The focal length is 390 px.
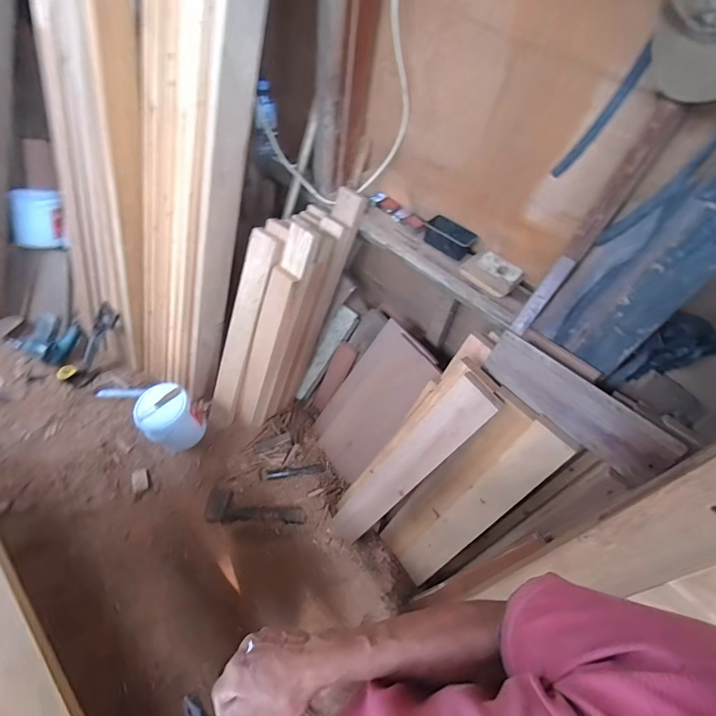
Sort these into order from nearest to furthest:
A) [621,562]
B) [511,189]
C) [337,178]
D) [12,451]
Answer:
[621,562], [511,189], [337,178], [12,451]

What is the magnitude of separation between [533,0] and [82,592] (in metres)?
1.766

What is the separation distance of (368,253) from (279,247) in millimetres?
387

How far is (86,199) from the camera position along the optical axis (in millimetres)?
1254

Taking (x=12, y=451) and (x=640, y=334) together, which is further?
(x=12, y=451)

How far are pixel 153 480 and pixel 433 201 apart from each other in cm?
130.2

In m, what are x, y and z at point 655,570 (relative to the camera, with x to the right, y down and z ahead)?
(0.419, 0.299, 0.547)

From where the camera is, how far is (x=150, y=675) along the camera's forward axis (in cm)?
104.1

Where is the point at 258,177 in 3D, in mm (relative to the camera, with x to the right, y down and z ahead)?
(-388, -705, 1511)

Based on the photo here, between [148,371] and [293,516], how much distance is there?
83.8 centimetres

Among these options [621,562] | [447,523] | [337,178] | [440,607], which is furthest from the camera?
[337,178]

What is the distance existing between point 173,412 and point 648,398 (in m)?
1.348

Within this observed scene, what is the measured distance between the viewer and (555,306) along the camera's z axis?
905 millimetres

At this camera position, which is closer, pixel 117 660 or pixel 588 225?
pixel 588 225

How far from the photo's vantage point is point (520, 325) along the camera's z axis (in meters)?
0.894

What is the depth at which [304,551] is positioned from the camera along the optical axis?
126.3 centimetres

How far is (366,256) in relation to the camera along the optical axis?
4.687 ft

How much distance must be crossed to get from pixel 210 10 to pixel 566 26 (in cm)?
71.1

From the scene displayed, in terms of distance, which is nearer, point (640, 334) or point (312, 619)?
point (640, 334)

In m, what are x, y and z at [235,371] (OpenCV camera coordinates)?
(-0.433, 0.049, 1.372)

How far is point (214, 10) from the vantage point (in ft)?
2.680

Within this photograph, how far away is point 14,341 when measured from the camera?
1.605 metres

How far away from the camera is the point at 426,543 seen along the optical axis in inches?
45.89
